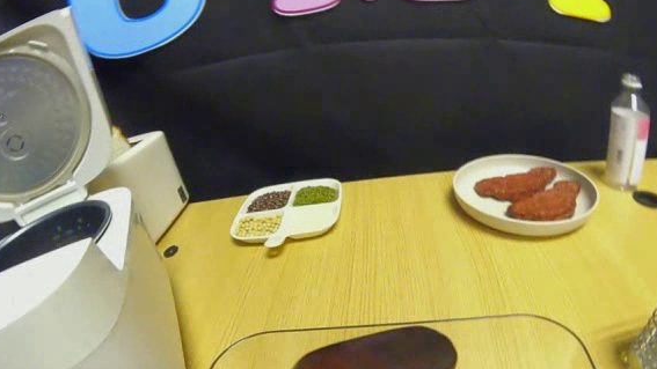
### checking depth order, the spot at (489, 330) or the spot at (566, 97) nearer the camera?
The spot at (489, 330).

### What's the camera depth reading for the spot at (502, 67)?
59.2 centimeters.

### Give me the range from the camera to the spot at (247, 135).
66.7 centimeters.

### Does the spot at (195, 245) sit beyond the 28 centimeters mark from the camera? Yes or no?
Yes.

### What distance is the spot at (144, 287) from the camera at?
23.3 centimeters.

